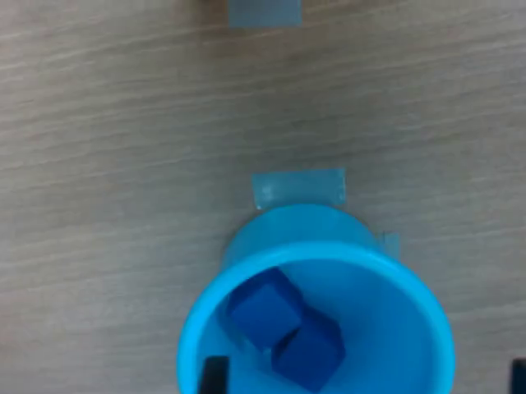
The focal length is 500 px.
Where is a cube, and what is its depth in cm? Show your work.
Location: (307, 357)
Endpoints: (290, 335), (335, 368)
Apparent size = sqrt((335 - 290)^2 + (368 - 335)^2) = 56 px
Physical size: about 2.6 cm
Depth = focal length * physical size / apparent size = 500 * 2.6 / 56 = 23.2 cm
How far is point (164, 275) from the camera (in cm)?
25.5
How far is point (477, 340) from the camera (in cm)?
26.3
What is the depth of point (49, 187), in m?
0.24
